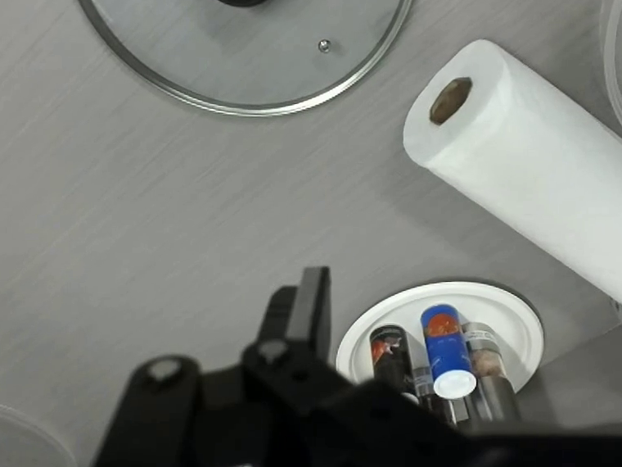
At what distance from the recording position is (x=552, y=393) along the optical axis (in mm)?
687

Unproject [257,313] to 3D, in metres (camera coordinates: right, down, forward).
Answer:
(-0.055, 0.083, 0.640)

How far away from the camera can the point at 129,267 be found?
599 mm

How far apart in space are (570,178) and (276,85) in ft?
0.79

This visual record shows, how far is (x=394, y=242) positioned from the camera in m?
0.58

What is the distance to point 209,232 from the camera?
0.58 m

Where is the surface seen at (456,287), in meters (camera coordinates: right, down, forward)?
(0.149, 0.055, 0.604)

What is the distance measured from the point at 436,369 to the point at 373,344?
89 millimetres

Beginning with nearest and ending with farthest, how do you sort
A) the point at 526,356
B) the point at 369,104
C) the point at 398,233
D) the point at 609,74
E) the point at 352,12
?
the point at 609,74, the point at 352,12, the point at 369,104, the point at 398,233, the point at 526,356

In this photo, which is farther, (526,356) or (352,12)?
(526,356)

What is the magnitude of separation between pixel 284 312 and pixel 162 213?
0.44m

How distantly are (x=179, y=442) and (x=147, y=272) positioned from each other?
528mm

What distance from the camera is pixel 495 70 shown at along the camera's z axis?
1.315 feet

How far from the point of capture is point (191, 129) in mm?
510

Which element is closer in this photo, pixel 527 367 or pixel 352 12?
pixel 352 12

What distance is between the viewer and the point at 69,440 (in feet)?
2.51

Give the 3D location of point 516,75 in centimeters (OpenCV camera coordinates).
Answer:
(14.0, -10.8, 39.7)

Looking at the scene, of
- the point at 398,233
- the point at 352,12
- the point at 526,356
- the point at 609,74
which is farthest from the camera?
the point at 526,356

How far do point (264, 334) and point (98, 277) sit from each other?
1.694 ft

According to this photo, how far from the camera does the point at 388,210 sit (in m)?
0.56

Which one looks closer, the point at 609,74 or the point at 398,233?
the point at 609,74

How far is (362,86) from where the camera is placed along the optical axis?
0.49 meters

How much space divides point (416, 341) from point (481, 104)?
0.32 metres
